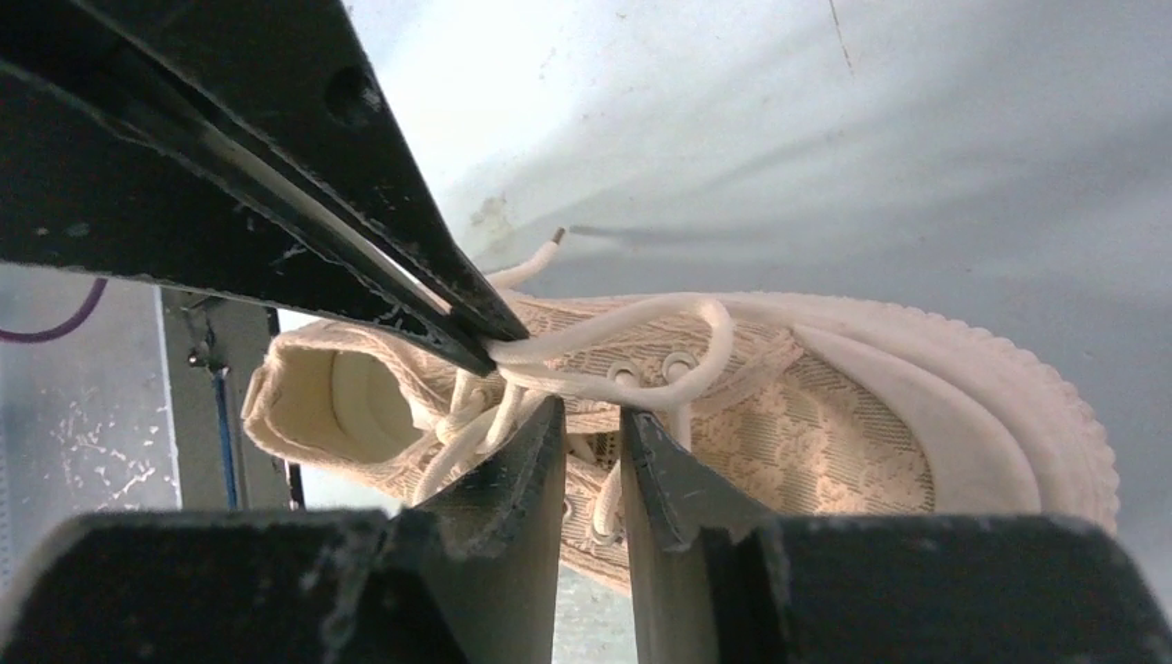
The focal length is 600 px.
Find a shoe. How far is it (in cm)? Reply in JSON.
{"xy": [860, 407], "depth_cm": 13.4}
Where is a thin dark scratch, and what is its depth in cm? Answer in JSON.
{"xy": [852, 69], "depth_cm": 18.1}
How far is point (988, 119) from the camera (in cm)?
16.2
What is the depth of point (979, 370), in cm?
12.3
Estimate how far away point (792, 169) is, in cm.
19.0
